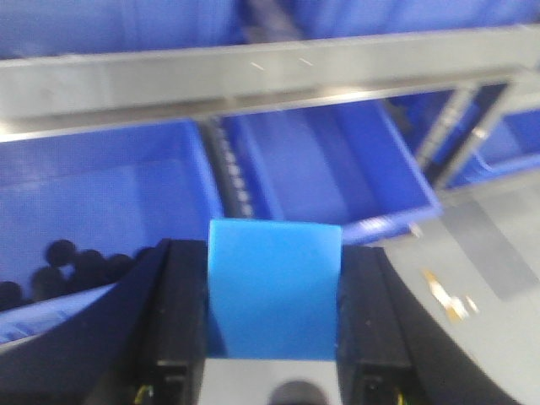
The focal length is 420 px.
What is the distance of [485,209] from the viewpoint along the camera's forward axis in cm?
136.1

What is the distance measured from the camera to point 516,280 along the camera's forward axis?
139.4 centimetres

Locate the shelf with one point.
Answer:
[254, 76]

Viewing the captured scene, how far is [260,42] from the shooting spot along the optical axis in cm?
48.2

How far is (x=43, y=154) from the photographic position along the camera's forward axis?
880 millimetres

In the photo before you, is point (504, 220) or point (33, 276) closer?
point (33, 276)

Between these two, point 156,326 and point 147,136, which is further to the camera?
point 147,136

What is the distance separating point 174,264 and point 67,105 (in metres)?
0.397

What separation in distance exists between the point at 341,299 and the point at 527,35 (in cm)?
66.9

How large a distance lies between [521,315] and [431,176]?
562 millimetres

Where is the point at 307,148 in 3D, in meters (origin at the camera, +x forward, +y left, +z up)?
(1.189, -0.139, 0.099)

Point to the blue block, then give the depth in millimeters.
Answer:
[274,291], 103 millimeters

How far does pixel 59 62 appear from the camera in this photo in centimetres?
39.0

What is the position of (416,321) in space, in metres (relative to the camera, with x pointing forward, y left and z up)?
(0.084, -0.032, -0.028)

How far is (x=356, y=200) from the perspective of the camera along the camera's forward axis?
1.135 m

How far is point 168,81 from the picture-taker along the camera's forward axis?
459 millimetres

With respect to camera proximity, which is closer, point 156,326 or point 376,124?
point 156,326

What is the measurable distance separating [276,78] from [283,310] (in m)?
0.449

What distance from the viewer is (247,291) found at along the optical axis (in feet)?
0.336
